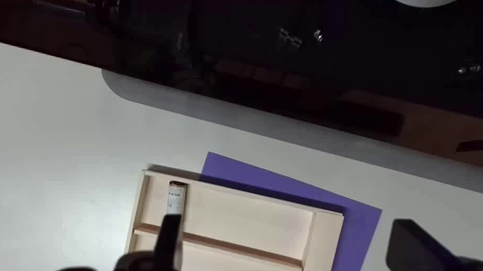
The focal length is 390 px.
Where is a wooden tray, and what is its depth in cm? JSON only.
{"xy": [261, 239], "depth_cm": 55.0}
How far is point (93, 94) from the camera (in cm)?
55.7
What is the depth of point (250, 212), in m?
0.547
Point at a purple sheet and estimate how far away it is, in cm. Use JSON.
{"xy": [226, 171], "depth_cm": 54.8}
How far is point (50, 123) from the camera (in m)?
0.566
